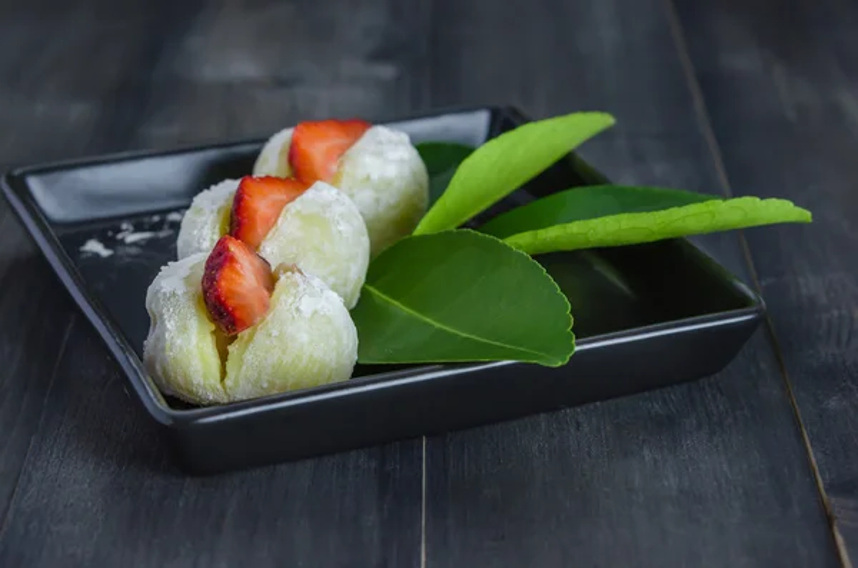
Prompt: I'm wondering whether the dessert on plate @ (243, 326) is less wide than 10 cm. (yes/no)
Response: yes

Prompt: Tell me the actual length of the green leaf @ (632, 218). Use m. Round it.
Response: 0.08 m

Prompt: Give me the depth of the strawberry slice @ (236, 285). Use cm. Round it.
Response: 45 cm

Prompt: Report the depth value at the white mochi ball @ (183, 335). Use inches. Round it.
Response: 18 in

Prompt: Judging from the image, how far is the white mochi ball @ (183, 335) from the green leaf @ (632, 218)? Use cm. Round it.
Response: 12 cm

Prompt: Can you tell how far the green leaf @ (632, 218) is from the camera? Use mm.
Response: 485 mm

